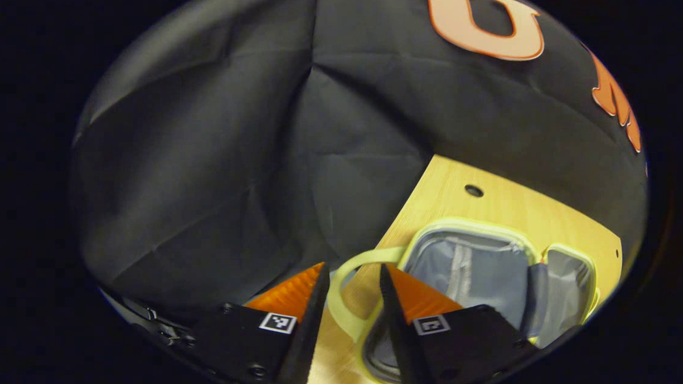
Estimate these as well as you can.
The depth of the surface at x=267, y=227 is 0.585 m.
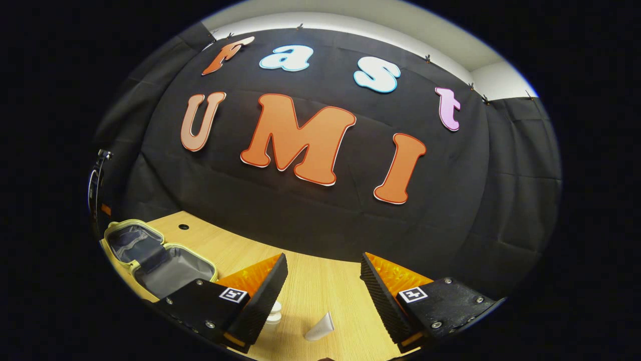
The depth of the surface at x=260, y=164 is 0.549 m.
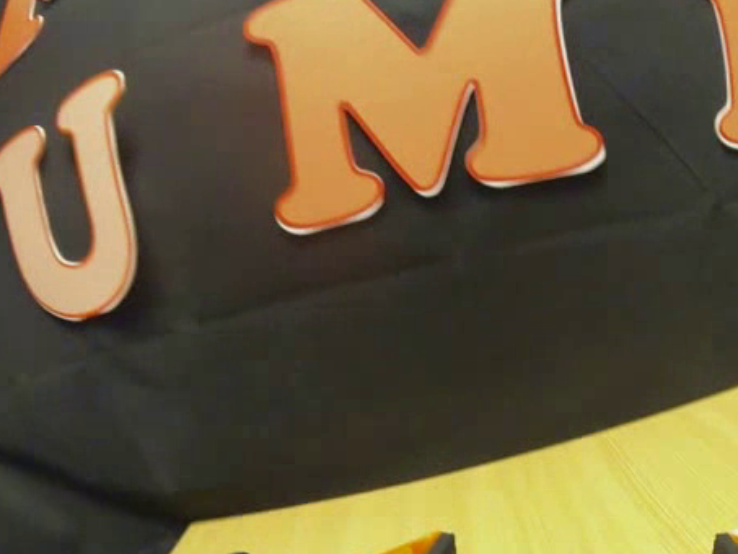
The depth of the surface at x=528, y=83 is 0.544 m.
